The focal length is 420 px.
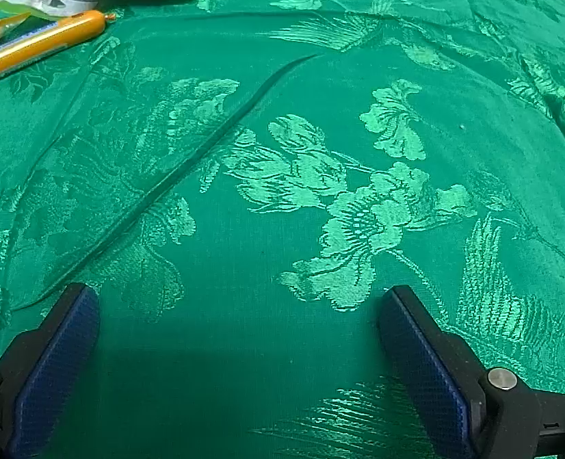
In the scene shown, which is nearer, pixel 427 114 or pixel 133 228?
pixel 133 228

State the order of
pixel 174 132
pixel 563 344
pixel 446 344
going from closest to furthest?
1. pixel 446 344
2. pixel 563 344
3. pixel 174 132

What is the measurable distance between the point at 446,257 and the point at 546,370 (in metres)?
0.054

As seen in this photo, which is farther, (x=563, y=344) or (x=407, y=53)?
(x=407, y=53)

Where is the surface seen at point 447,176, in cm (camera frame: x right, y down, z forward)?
(6.5, -1.9, 15.6)

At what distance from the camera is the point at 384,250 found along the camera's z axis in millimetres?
136

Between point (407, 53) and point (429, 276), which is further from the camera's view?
point (407, 53)

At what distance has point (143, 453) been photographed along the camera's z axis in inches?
3.75

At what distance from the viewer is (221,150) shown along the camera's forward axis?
0.156 meters

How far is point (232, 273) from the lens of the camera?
0.128 metres

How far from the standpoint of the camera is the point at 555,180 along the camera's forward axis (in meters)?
0.160

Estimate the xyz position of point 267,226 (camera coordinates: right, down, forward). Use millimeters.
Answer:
(-5, -1, 138)

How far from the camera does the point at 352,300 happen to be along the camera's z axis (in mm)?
125

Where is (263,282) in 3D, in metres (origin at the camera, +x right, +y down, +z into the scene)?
(-0.005, 0.016, 0.127)

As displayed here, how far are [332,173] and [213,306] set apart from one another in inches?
2.58

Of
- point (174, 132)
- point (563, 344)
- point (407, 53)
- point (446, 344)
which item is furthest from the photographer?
point (407, 53)

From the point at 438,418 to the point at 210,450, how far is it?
0.186 feet

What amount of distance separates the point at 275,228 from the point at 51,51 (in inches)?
6.16

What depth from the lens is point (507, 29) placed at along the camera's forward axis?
0.240m

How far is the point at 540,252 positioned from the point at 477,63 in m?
0.122

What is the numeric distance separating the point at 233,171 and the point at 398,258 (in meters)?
0.065

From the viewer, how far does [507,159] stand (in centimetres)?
16.5

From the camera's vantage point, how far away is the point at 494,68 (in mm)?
206
